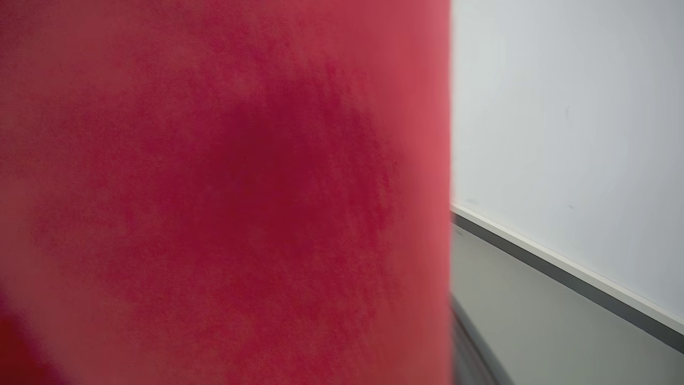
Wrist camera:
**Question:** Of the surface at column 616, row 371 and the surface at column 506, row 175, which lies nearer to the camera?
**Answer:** the surface at column 616, row 371

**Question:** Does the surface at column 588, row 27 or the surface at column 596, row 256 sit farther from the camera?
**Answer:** the surface at column 596, row 256

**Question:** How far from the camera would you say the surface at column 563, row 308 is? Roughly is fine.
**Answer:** about 21 inches

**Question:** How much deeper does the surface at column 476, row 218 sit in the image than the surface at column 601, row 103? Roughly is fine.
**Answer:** about 13 inches

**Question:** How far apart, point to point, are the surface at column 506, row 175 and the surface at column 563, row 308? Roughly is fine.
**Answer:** about 13 inches

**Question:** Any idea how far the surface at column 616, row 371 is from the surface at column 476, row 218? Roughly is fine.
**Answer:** about 17 inches

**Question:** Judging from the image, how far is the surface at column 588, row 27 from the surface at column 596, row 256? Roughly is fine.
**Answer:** about 18 inches

